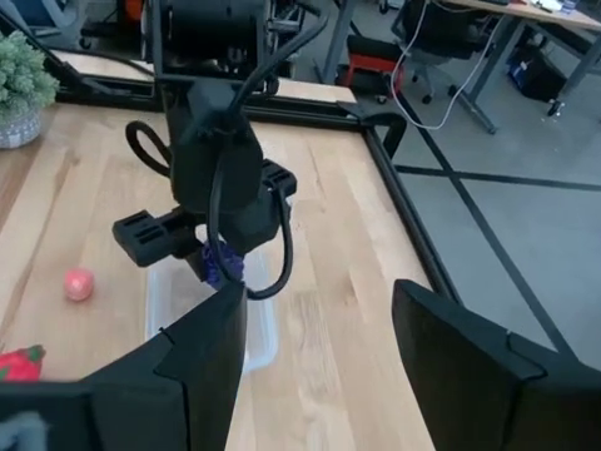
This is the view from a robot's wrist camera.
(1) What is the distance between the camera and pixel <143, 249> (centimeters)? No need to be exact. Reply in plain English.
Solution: The camera is separated from pixel <143, 249> by 32 cm.
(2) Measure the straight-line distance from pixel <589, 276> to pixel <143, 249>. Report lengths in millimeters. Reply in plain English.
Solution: The 3D distance between pixel <589, 276> and pixel <143, 249> comes to 2310 mm.
